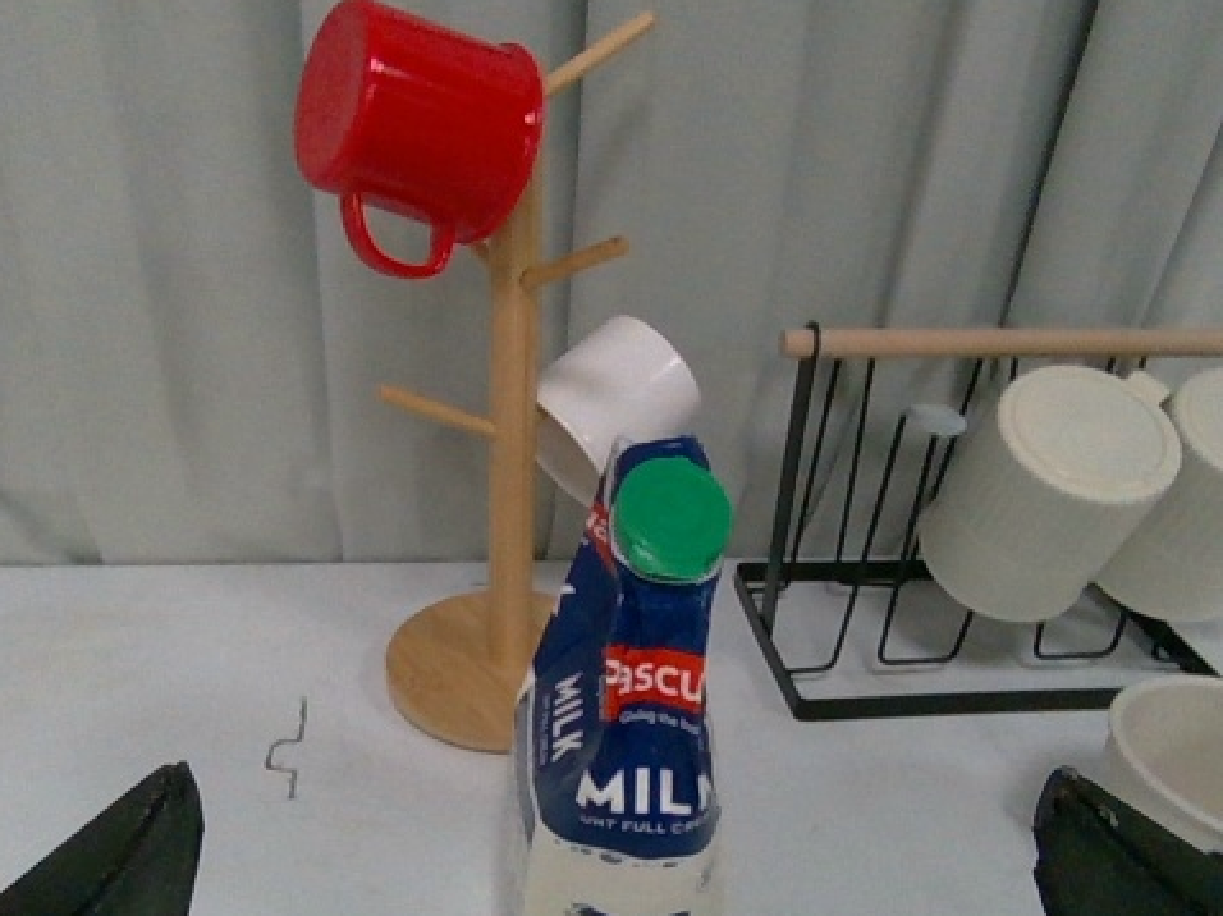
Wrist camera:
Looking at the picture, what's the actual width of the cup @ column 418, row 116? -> roughly 8.9 cm
